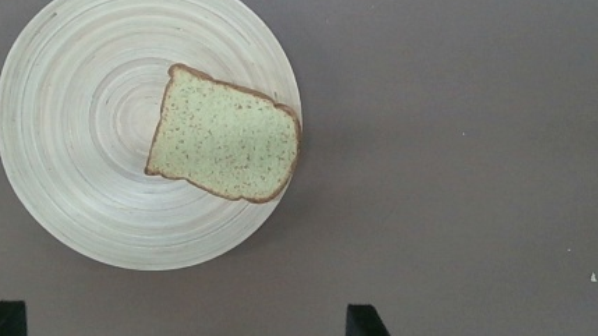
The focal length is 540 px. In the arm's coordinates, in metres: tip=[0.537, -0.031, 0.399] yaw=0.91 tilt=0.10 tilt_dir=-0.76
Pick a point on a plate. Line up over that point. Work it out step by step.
Plate: pixel (84, 77)
Where the gripper would land: (216, 106)
Error right in the image: about -0.132 m
Error up in the image: about 0.027 m
Image right, in the arm's axes = (cos(yaw), sin(yaw)) = (cos(0.91), sin(0.91)) = (0.614, 0.790)
Image up, in the arm's axes = (-sin(yaw), cos(yaw)) = (-0.790, 0.614)
Move = error right * image right + error up * image up = -0.132 * (0.614, 0.790) + 0.027 * (-0.790, 0.614) = (-0.102, -0.088) m
Target = tip + move = (0.537, -0.031) + (-0.102, -0.088) = (0.435, -0.119) m
Length of the move = sqrt((-0.102)^2 + (-0.088)^2) = 0.135 m
Lined up before the move (within 0.02 m)? 0.135 >= 0.02, so no
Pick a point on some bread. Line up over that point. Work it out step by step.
Bread: pixel (226, 140)
Where the gripper would land: (216, 106)
Error right in the image: about 0.009 m
Error up in the image: about -0.032 m
Image right, in the arm's axes = (cos(yaw), sin(yaw)) = (cos(0.91), sin(0.91)) = (0.614, 0.790)
Image up, in the arm's axes = (-sin(yaw), cos(yaw)) = (-0.790, 0.614)
Move = error right * image right + error up * image up = 0.009 * (0.614, 0.790) + (-0.032) * (-0.790, 0.614) = (0.031, -0.013) m
Target = tip + move = (0.537, -0.031) + (0.031, -0.013) = (0.568, -0.044) m
Length of the move = sqrt(0.031^2 + (-0.013)^2) = 0.034 m
Lined up before the move (within 0.02 m)? 0.034 >= 0.02, so no
